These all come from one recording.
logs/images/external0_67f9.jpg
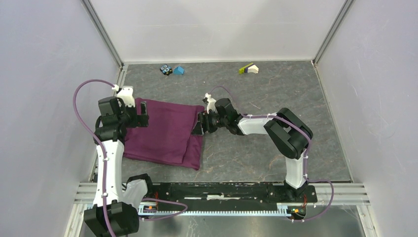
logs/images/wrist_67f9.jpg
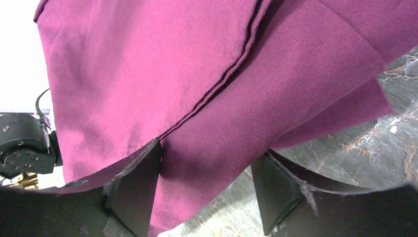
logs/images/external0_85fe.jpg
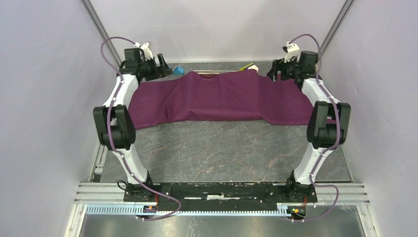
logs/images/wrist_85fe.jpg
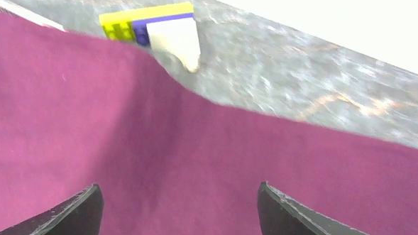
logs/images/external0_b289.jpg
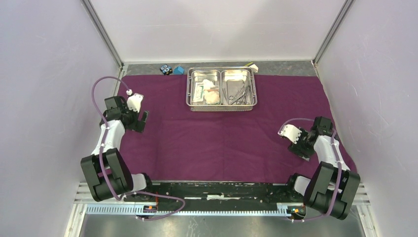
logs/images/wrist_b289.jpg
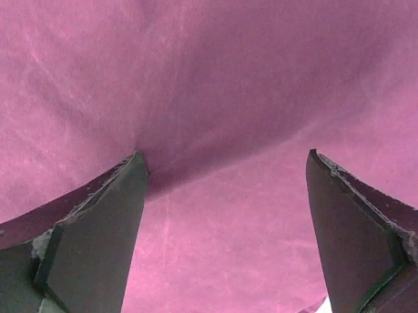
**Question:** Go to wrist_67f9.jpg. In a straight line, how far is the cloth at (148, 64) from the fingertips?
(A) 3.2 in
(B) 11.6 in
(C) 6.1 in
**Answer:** A

